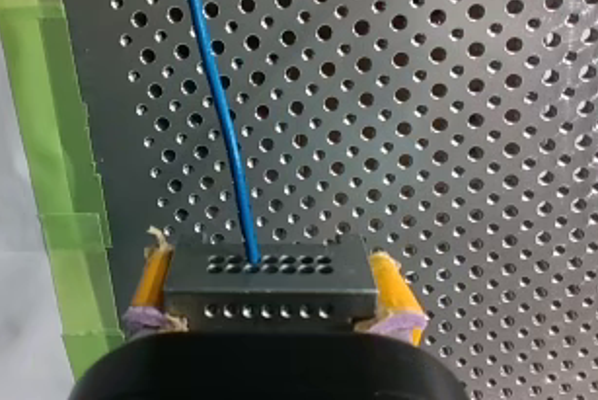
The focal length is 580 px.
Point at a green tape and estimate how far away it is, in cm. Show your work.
Position in the image: (57, 157)
Edges: (25, 155), (88, 143)
Size in pixels = sqrt((88 - 25)^2 + (155 - 143)^2) = 64 px
Actual size: about 3.9 cm
Distance = focal length * actual size / size in pixels = 580 * 3.9 / 64 = 35.3 cm
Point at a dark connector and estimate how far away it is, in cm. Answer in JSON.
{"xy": [267, 289], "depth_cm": 10.6}
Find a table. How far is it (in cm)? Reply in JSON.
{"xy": [480, 127], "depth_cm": 32.3}
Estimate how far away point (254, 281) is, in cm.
10.8
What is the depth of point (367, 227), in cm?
35.0
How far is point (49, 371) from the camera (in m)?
0.405
